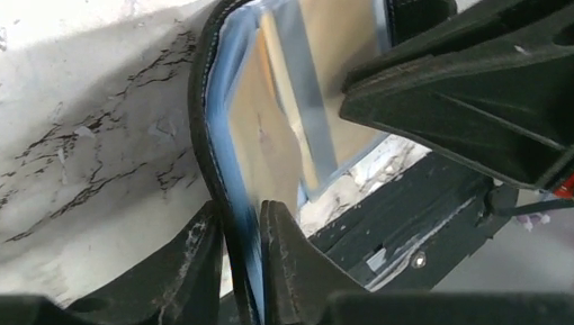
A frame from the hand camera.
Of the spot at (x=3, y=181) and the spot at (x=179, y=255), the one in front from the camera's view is the spot at (x=179, y=255).
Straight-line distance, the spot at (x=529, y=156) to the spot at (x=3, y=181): 0.181 m.
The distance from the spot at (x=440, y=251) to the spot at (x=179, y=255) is 0.285 m.
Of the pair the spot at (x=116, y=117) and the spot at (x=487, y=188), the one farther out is the spot at (x=487, y=188).
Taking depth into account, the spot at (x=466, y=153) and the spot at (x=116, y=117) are 0.130 m apart.
